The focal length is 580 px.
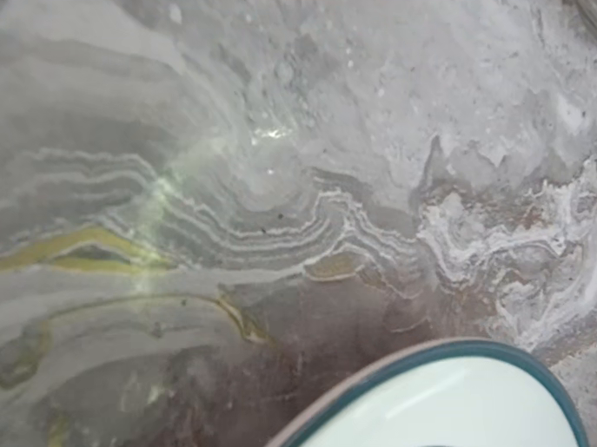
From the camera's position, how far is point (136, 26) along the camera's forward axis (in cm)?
9.7

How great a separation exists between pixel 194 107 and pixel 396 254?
61mm

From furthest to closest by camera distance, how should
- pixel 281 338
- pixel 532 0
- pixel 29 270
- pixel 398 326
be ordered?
pixel 532 0, pixel 398 326, pixel 281 338, pixel 29 270

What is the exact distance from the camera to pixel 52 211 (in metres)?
0.090

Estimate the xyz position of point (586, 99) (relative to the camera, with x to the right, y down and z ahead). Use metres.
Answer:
(0.095, -0.038, 0.191)

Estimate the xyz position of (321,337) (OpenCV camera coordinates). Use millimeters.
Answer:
(5, 24, 127)

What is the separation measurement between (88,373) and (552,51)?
153 mm

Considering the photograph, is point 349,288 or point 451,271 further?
point 451,271

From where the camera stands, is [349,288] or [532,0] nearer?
[349,288]

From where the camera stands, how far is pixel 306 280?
123 mm

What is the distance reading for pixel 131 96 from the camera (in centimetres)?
9.7

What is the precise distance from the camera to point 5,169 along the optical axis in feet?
0.282

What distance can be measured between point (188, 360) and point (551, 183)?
5.14 inches

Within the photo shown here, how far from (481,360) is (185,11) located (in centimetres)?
8.3

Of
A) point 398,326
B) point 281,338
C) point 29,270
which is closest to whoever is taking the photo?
point 29,270

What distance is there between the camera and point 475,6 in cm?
15.1

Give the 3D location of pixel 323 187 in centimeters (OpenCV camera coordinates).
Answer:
(0.5, -0.7, 12.4)

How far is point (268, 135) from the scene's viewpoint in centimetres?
11.4

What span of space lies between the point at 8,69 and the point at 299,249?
2.36 inches

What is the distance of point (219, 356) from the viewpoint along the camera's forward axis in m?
0.111

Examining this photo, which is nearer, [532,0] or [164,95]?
[164,95]

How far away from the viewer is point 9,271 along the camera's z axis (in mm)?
87
